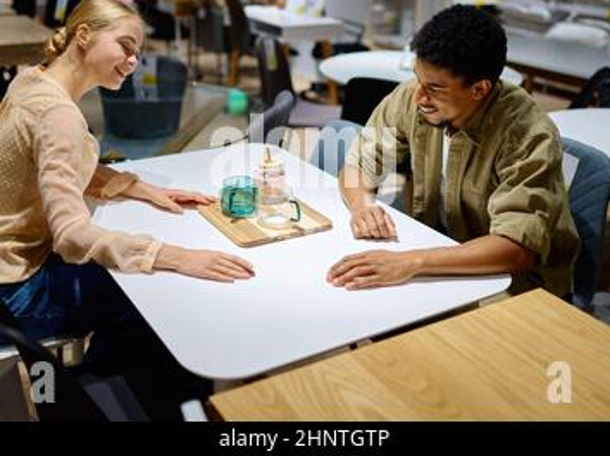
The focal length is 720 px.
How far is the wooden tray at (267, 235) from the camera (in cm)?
175.4
